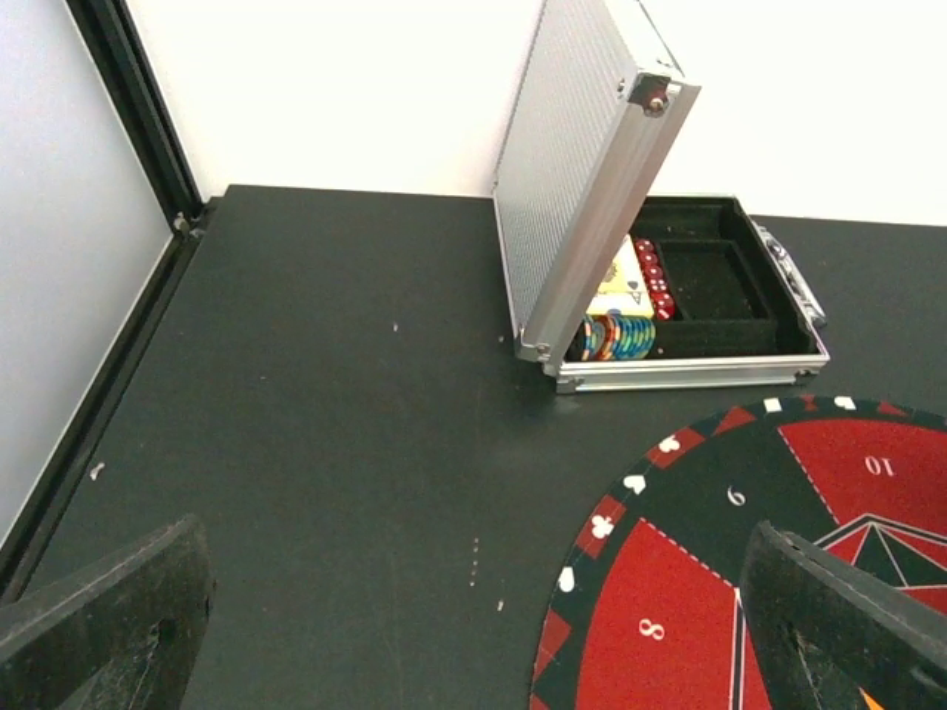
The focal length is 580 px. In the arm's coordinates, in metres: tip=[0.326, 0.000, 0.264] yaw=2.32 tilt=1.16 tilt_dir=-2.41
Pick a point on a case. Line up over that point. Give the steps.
Case: at (607, 96)
Where the gripper would land: below the picture
Offset right in the picture: about 0.062 m
Offset up in the picture: about 0.246 m
Picture right, in the arm's axes = (cos(yaw), sin(yaw)) = (cos(2.32), sin(2.32)) = (-0.681, 0.732)
Picture up, in the arm's axes = (-sin(yaw), cos(yaw)) = (-0.732, -0.681)
Move = offset right * picture right + offset up * picture up = 0.062 * (-0.681, 0.732) + 0.246 * (-0.732, -0.681) = (-0.222, -0.122) m
Goal = tip + move = (0.326, 0.000) + (-0.222, -0.122) = (0.104, -0.122) m
Length of the move = sqrt((-0.222)^2 + (-0.122)^2) = 0.253 m
Lined up before moving (within 0.02 m)? 0.253 >= 0.02, so no
